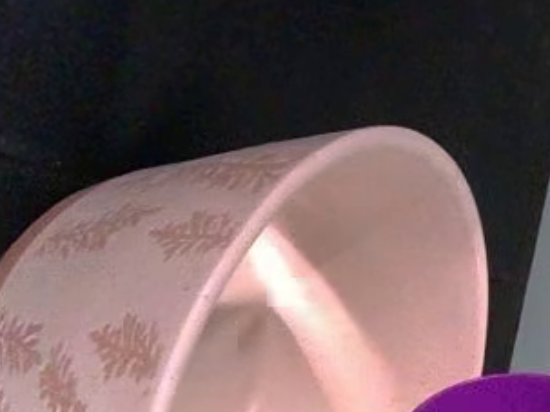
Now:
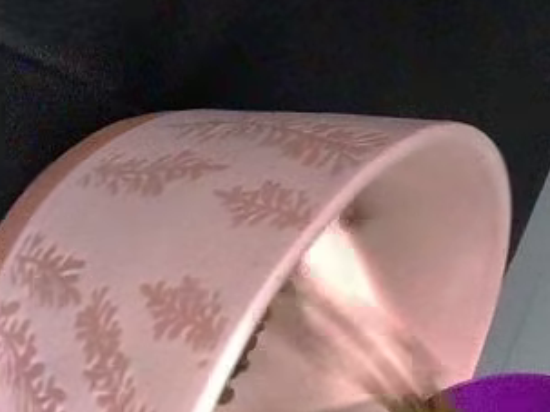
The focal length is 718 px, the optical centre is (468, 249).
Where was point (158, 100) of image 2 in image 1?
[112, 167]
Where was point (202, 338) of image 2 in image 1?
[143, 369]
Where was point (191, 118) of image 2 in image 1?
[139, 175]
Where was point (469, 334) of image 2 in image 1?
[465, 342]
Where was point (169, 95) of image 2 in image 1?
[122, 160]
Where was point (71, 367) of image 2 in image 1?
out of view
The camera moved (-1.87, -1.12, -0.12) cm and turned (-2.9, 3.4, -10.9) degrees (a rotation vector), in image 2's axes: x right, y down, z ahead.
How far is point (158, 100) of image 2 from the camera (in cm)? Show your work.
In image 1: (112, 167)
Lens distortion: small
With the camera's turn undone = (112, 167) rotated by (2.9, -3.4, 10.9) degrees = (80, 54)
Shift in x = 80 - 158 = -78 px
Pixels from centre = 80 - 468 = -388 px
Depth = (focal length * move right - pixels from centre * move ahead) / shift = (718 * (-1.87) - (-388) * (-0.12)) / (-78) = (-1342.66 - 46.56) / (-78) = -1389.22 / (-78) = 17.8 cm
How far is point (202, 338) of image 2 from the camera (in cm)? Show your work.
In image 1: (143, 369)
Lens distortion: small
With the camera's turn undone = (143, 369) rotated by (2.9, -3.4, 10.9) degrees = (78, 266)
Shift in x = 78 - 202 = -124 px
Pixels from centre = 78 - 468 = -390 px
Depth = (focal length * move right - pixels from centre * move ahead) / shift = (718 * (-1.87) - (-390) * (-0.12)) / (-124) = (-1342.66 - 46.8) / (-124) = -1389.46 / (-124) = 11.2 cm
